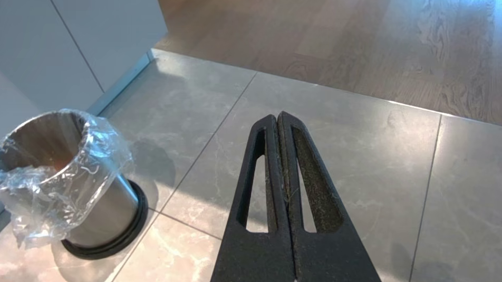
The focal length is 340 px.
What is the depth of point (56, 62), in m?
0.824
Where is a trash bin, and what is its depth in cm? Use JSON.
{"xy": [71, 200], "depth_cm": 59.8}
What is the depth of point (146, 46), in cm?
106.4
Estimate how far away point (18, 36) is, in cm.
73.0
